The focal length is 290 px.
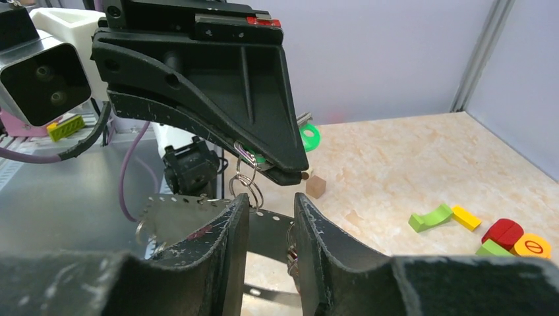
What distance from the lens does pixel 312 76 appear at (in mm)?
757

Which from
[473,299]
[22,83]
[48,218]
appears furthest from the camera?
[48,218]

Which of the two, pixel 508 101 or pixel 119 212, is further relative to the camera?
pixel 508 101

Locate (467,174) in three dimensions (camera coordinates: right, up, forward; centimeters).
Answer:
(41.8, -3.3, 62.8)

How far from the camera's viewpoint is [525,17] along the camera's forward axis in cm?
66.1

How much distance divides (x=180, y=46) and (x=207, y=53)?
0.048ft

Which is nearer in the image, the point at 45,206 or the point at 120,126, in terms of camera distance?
the point at 45,206

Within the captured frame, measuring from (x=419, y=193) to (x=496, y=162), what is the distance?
0.237 metres

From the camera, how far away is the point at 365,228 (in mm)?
520

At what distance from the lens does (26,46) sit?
0.486ft

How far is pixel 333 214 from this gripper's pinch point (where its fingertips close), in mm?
422

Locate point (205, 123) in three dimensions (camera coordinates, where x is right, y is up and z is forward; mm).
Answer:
(-41, 20, 157)

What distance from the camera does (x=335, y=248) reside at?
3.13 inches

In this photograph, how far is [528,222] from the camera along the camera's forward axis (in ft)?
1.724

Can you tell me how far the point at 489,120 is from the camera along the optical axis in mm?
787

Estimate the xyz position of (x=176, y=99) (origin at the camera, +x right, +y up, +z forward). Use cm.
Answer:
(-5.6, 3.3, 15.4)

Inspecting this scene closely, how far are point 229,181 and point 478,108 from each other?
745mm

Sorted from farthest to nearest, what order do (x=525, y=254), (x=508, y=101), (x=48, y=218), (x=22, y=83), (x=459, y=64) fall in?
(x=459, y=64)
(x=508, y=101)
(x=48, y=218)
(x=525, y=254)
(x=22, y=83)

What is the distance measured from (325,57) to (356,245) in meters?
0.715

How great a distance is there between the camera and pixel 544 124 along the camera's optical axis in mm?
646

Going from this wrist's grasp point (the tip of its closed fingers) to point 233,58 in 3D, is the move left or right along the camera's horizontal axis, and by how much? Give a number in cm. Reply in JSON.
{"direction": "left", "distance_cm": 2.3}

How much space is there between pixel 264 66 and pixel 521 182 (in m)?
0.694

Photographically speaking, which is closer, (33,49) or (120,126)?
(33,49)

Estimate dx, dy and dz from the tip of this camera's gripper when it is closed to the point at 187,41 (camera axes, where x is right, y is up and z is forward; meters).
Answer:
(-0.046, 0.085, 0.005)

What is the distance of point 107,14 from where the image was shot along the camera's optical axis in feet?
0.470

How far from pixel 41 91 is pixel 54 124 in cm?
75.8

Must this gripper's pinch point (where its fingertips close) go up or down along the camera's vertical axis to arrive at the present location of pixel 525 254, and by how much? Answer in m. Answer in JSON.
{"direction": "down", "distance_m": 0.127}
